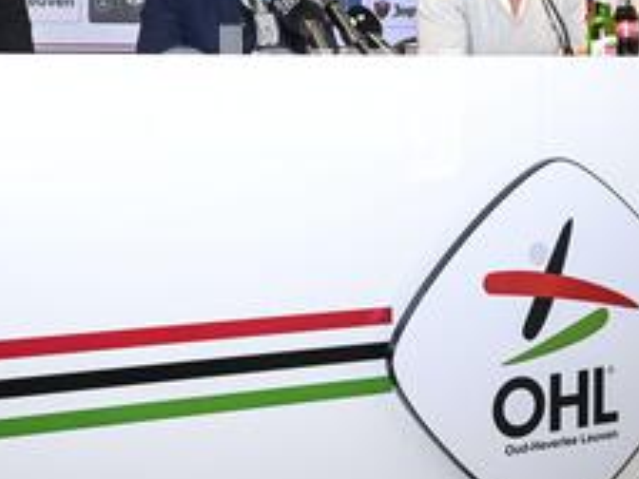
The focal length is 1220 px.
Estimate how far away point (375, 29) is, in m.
2.339
